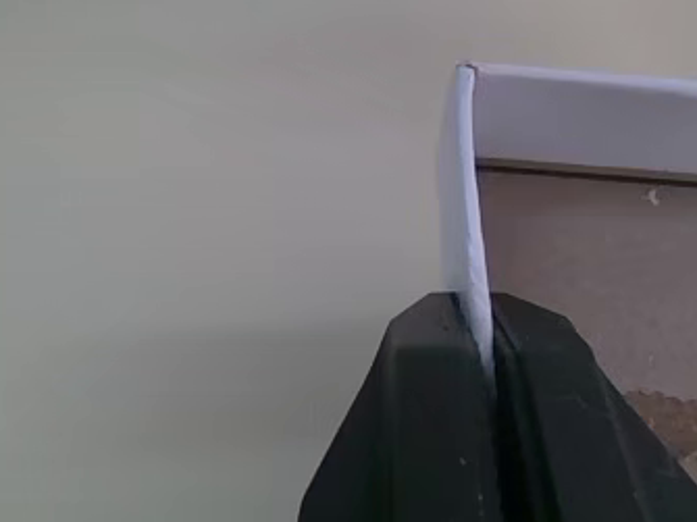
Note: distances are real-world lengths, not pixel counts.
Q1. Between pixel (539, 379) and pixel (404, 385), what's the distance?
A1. 12 millimetres

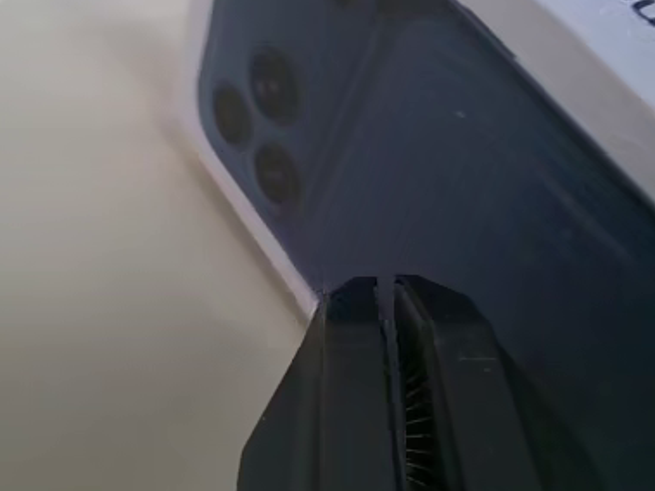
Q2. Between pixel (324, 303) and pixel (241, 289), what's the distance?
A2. 75 millimetres

